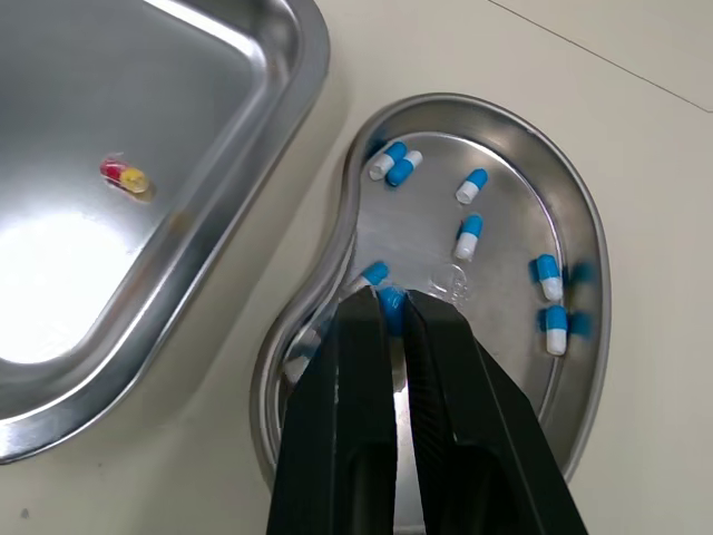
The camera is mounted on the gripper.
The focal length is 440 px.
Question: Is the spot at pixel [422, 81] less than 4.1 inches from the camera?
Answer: No.

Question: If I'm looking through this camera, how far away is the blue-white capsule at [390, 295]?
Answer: 9.8 centimetres.

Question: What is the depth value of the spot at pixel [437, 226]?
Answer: 19.6 centimetres.

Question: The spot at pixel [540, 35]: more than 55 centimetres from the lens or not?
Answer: No.

